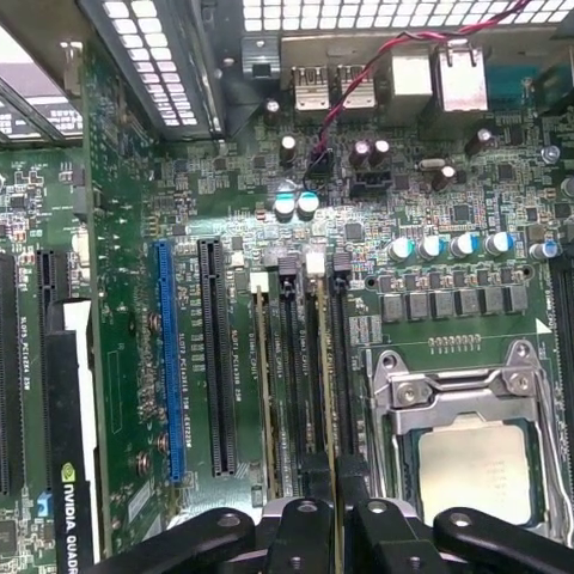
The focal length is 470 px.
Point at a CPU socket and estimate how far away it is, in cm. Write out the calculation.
Position in the image: (472, 468)
Edges: (370, 457), (558, 441)
Apparent size = √((558 - 370)² + (457 - 441)²) = 189 px
Physical size ≈ 7.7 cm
Distance = focal length × physical size / apparent size = 470 × 7.7 / 189 = 19.1 cm
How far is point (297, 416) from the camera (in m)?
0.185
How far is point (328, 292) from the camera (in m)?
0.186
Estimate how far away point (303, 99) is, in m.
0.180
